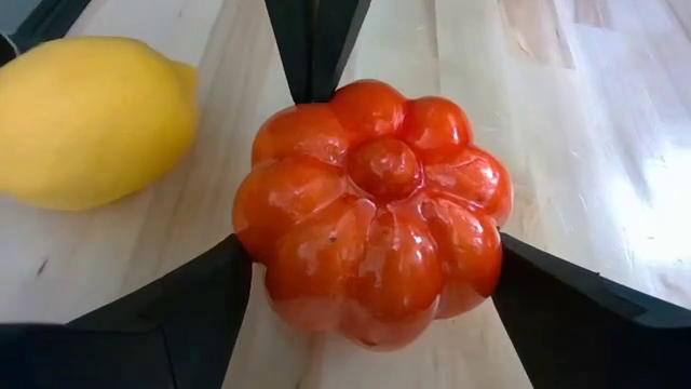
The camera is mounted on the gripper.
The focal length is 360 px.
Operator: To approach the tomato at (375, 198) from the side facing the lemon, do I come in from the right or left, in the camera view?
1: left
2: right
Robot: 1
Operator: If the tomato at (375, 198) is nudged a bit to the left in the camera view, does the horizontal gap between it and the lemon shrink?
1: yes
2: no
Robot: 1
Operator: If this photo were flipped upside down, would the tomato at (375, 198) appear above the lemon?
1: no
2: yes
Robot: 2
